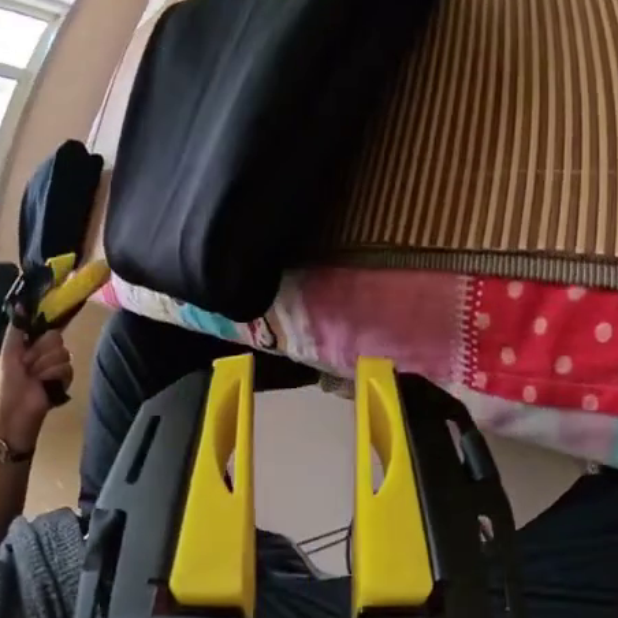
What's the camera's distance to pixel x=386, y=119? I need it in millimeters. About 219 mm from the camera.
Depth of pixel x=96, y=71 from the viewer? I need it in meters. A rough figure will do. About 1.44 m.
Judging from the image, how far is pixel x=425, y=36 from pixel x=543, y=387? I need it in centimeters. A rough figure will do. 21 cm or so.
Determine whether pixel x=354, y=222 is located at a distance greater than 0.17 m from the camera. Yep
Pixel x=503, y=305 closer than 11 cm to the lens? Nope
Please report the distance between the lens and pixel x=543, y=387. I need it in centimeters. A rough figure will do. The camera is 15 cm from pixel x=543, y=387.
